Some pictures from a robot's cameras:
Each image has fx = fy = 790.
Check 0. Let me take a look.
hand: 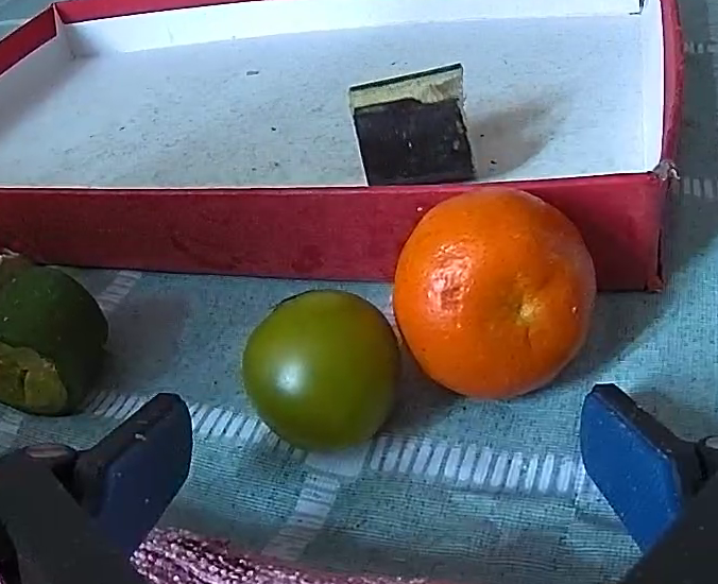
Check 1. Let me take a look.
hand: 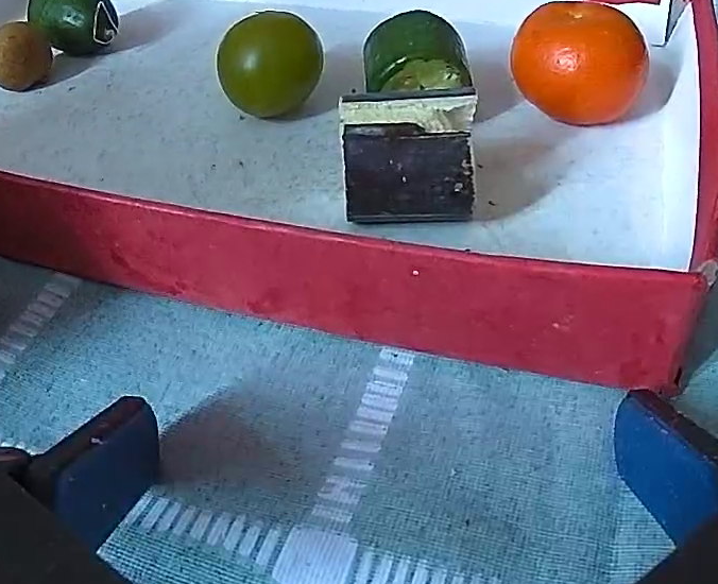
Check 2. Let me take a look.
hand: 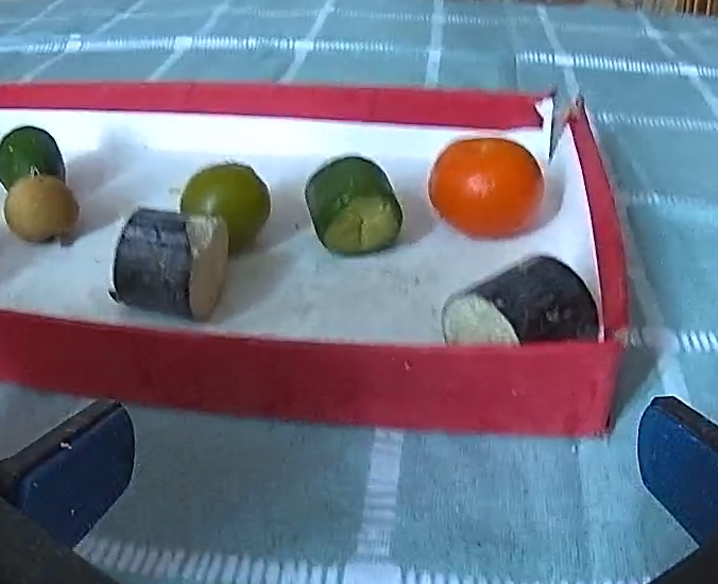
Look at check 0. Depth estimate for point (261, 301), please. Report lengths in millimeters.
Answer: 222 mm
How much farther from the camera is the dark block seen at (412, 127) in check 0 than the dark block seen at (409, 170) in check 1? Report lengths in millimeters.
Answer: 35 mm
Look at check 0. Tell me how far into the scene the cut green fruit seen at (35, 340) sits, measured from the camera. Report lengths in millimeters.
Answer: 186 mm
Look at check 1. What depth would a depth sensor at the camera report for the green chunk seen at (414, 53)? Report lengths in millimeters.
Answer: 231 mm
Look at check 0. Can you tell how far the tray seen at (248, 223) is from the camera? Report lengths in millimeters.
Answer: 214 mm
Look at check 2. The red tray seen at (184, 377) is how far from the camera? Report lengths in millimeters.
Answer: 220 mm
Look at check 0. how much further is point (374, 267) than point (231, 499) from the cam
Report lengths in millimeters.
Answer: 41 mm
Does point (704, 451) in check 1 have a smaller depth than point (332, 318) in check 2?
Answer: yes
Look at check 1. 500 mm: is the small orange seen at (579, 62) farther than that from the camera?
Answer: no
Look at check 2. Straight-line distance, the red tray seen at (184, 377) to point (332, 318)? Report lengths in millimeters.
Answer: 67 mm
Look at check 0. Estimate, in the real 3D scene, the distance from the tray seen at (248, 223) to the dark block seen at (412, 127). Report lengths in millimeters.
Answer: 56 mm
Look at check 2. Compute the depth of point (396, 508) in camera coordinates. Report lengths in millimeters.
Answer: 202 mm
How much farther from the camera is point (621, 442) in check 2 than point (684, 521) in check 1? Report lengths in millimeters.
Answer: 110 mm
